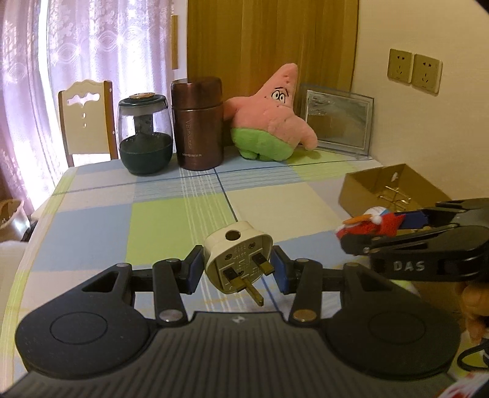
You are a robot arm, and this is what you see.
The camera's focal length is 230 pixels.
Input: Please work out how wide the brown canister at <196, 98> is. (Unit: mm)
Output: 104 mm
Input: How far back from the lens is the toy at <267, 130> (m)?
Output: 0.468 m
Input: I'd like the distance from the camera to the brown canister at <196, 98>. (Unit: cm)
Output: 41.7 cm
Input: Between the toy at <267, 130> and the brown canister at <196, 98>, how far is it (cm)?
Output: 16.2 cm
